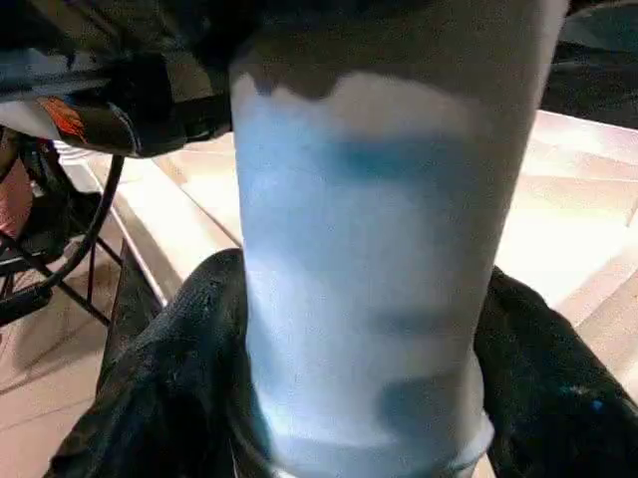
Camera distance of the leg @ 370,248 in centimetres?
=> The leg @ 370,248 lies at roughly 5.9 cm from the camera.
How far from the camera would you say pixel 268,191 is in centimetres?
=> Relative to the camera, pixel 268,191 sits at a depth of 6.2 cm.
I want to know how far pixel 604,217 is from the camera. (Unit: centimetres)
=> The distance between the lens and pixel 604,217 is 28.8 cm.
